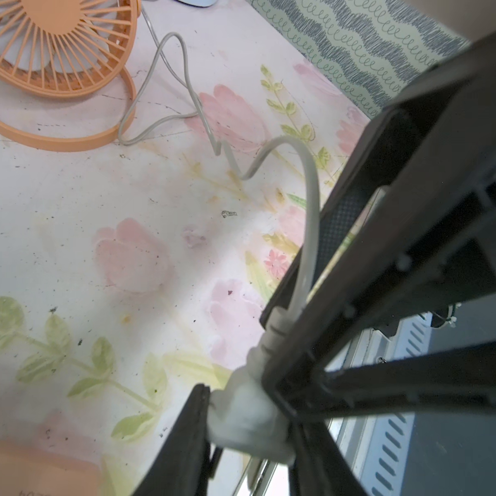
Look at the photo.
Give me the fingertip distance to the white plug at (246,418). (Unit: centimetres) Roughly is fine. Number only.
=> 2
